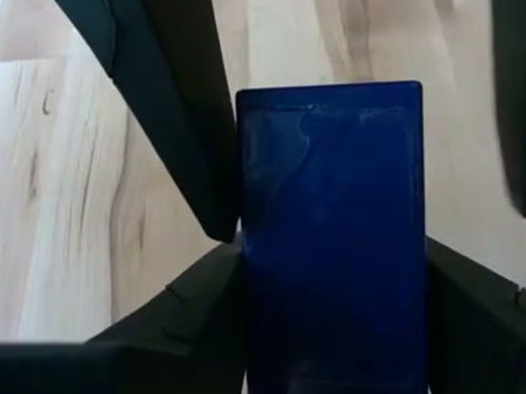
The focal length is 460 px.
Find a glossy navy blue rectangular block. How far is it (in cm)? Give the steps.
Position in the image: (331, 138)
Edges: (244, 253), (423, 247)
Apparent size = sqrt((423 - 244)^2 + (253 - 247)^2) = 179 px
Physical size: about 3.3 cm
Distance = focal length * physical size / apparent size = 460 * 3.3 / 179 = 8.5 cm
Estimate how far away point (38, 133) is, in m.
0.198
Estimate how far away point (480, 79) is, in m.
0.193
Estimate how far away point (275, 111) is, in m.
0.084
